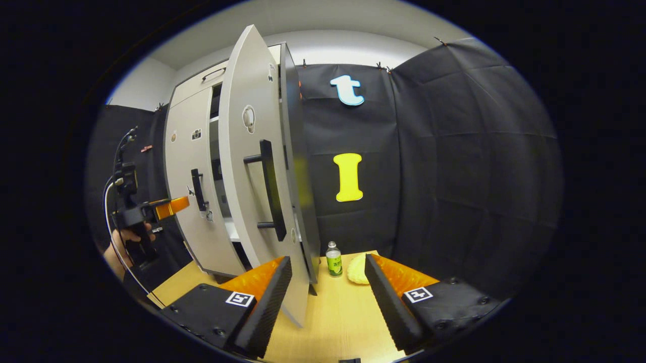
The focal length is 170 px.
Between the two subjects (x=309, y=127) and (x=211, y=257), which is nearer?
(x=211, y=257)

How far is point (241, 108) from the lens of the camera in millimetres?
123

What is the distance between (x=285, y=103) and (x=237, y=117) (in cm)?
17.2

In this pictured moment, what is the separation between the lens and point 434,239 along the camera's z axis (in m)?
0.531

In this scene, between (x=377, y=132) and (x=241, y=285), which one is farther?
(x=377, y=132)

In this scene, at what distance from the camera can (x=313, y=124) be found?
0.555 meters

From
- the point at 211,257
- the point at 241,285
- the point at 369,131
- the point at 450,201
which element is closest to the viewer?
the point at 241,285

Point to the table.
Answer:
(338, 322)

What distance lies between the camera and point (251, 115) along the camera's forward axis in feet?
0.476

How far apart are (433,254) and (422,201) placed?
0.280 metres

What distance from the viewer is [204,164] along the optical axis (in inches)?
10.19

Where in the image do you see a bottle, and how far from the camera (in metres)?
[333, 259], 0.406 metres

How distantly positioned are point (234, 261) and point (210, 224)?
0.125 metres

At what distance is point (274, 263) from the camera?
0.122 meters

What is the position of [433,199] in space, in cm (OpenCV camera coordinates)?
(43.0, 6.4, 53.3)

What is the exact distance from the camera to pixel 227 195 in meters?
0.113

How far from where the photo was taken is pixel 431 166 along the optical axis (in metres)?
0.522

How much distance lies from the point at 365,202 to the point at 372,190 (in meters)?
0.061

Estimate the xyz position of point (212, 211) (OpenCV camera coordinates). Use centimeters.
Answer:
(-23.5, 6.2, 28.0)
